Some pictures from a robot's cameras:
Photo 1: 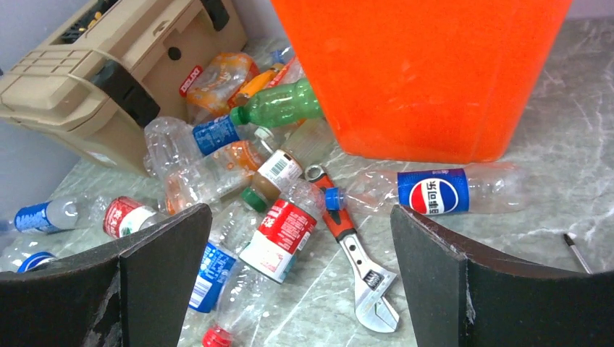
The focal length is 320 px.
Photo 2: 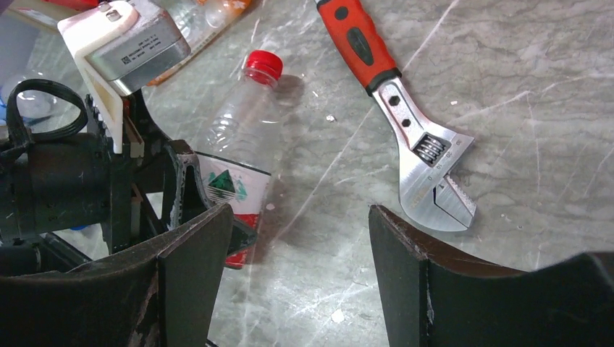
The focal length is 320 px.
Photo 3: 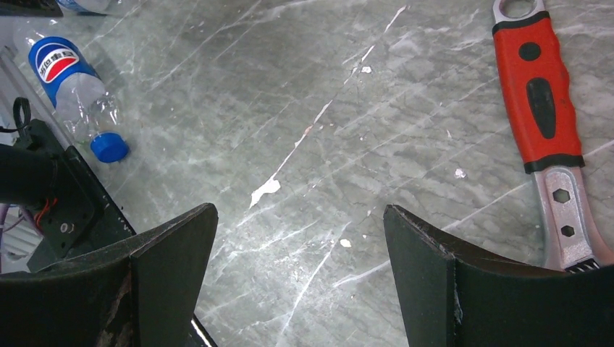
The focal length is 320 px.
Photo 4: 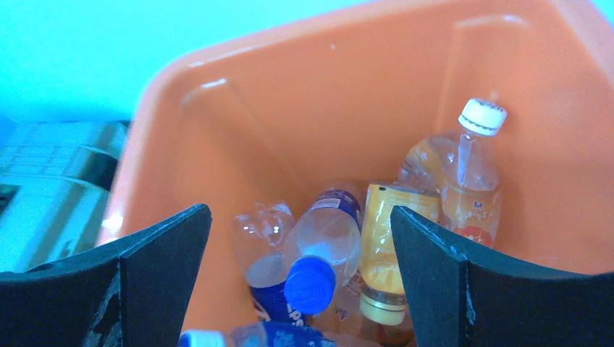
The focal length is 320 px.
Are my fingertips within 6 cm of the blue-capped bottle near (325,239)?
no
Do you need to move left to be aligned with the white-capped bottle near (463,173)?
no
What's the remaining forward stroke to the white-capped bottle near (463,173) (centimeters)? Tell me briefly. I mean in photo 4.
Around 7.6 cm forward.
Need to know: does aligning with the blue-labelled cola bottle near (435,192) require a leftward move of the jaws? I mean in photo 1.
no
